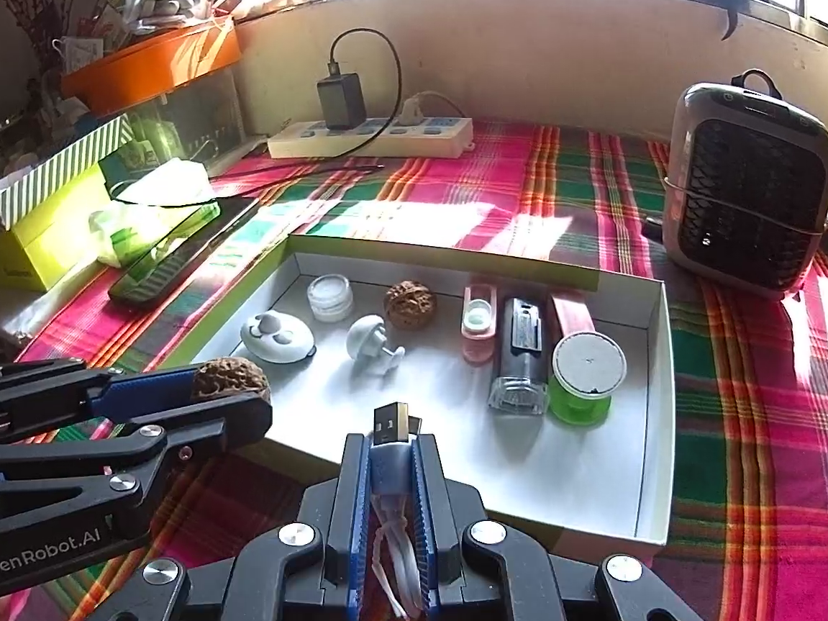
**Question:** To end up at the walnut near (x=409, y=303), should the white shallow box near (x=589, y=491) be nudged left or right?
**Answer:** Left.

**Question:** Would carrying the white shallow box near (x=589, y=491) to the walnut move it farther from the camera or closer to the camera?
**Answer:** Farther.

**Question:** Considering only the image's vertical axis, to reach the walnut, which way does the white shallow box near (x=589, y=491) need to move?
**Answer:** Up.

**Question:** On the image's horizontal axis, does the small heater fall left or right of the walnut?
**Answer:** Right.

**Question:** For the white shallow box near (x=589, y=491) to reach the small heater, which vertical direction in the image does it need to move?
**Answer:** Up.

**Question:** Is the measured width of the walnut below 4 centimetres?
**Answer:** Yes.

